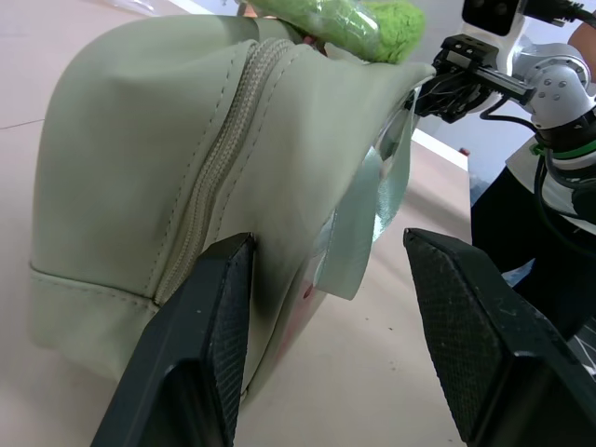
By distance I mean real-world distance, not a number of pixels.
What's the distance between the spot at (x=199, y=71) and the spot at (x=373, y=320)? Answer: 20.7 cm
Is the spot at (x=148, y=273) less than 24 cm away from where the picture was taken? Answer: yes
How much greater is the camera distance to the spot at (x=373, y=320) than to the spot at (x=341, y=19)? Answer: 14.5 cm
Give me the depth of the spot at (x=105, y=216). Answer: 9.8 cm
how far away is the spot at (x=98, y=328) from the camera in this shot Answer: 10.6 cm
I want to know how far the spot at (x=148, y=273) is from the spot at (x=341, y=19). Answer: 9.4 cm
distance the spot at (x=98, y=328) and the spot at (x=421, y=305) Answer: 9.2 cm
Please report the distance between the lens and the spot at (x=421, y=305). Answer: 9.3 cm
